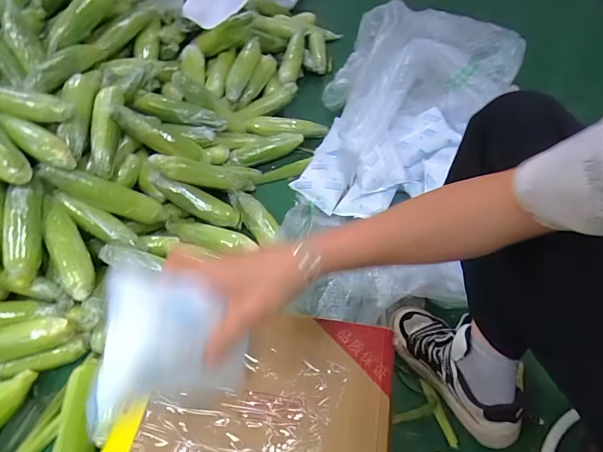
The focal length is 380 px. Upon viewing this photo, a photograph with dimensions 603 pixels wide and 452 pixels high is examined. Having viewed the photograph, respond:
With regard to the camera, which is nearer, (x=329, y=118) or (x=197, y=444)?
(x=197, y=444)

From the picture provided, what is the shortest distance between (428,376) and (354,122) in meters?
0.53

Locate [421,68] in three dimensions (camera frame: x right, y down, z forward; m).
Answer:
(0.288, -0.375, 0.883)

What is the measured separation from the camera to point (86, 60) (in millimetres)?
870

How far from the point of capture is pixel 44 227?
2.373 ft

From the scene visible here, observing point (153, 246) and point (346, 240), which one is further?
point (153, 246)

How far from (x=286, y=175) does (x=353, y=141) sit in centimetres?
21.7

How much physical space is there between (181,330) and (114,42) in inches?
33.79

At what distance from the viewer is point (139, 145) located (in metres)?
0.86

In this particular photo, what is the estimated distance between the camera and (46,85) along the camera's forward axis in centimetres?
77.8

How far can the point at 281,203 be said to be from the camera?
0.97m

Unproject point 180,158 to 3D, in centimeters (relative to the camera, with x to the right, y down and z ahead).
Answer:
(-26.3, -14.8, 83.6)

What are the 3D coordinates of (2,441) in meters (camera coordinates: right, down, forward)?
(-0.507, 0.367, 0.666)

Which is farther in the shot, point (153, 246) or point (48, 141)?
point (153, 246)

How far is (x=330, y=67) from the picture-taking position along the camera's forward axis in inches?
49.00

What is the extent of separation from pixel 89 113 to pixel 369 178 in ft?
2.03

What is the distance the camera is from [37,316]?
2.304ft

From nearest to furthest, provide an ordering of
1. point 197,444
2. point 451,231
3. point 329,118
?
point 451,231 → point 197,444 → point 329,118

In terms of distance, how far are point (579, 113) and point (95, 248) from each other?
155.0 cm

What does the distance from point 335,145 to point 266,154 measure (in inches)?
7.43

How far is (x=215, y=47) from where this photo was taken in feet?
3.41

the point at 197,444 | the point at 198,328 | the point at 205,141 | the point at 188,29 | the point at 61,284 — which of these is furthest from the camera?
the point at 188,29

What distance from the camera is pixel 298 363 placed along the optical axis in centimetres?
48.9
